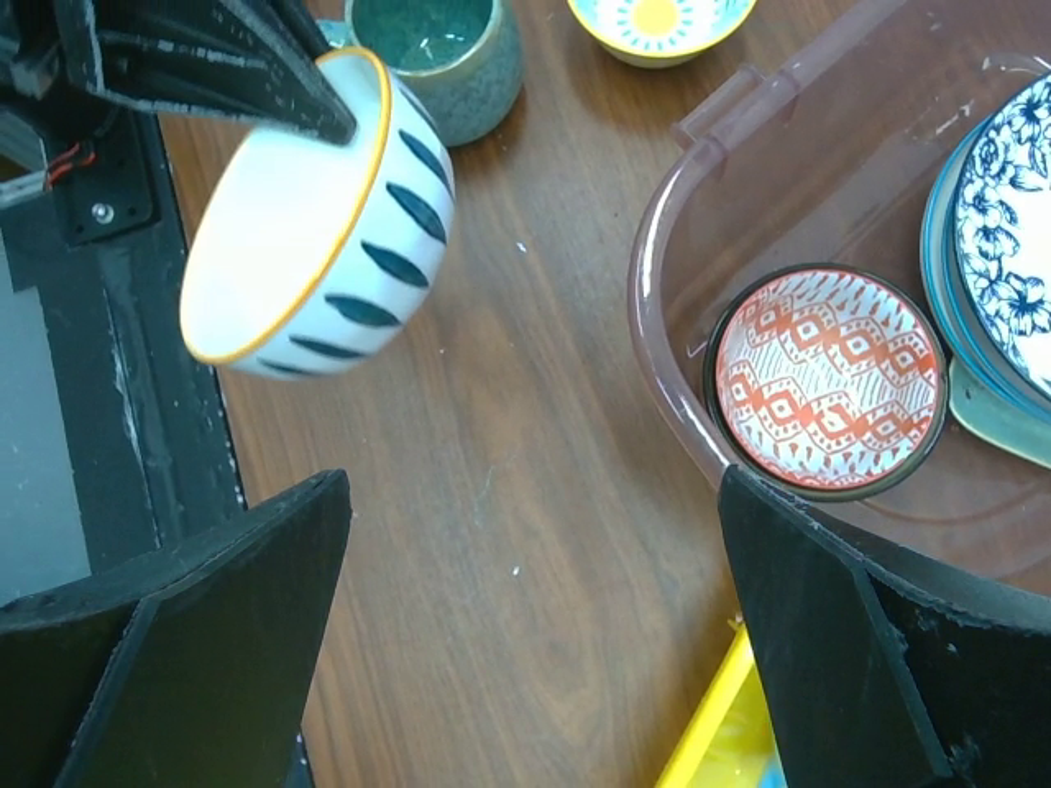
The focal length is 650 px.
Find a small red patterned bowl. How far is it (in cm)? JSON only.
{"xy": [826, 373], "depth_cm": 38.5}
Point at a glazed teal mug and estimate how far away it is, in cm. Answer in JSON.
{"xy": [468, 86], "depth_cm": 37.9}
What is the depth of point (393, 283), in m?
0.185
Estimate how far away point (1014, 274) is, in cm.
33.6
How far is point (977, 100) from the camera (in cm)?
42.3
